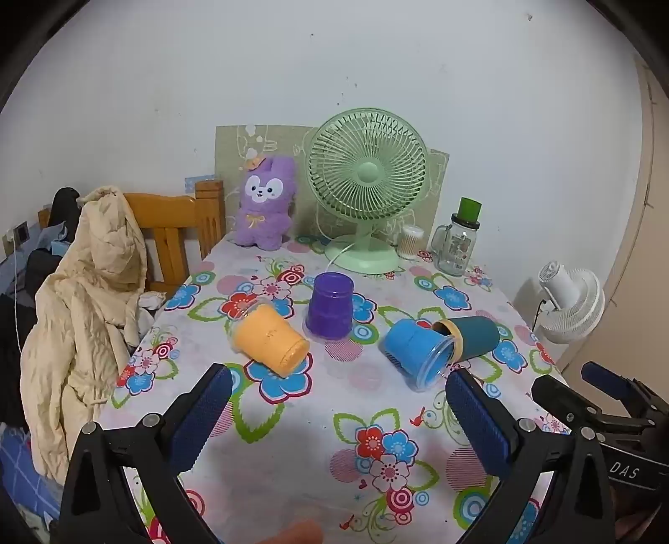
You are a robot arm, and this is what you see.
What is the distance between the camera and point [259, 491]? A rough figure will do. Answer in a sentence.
Its depth is about 18 cm.
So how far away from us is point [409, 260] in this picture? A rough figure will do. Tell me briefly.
About 62 cm from the camera.
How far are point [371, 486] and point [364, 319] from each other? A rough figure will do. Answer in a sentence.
The distance is about 26 cm.
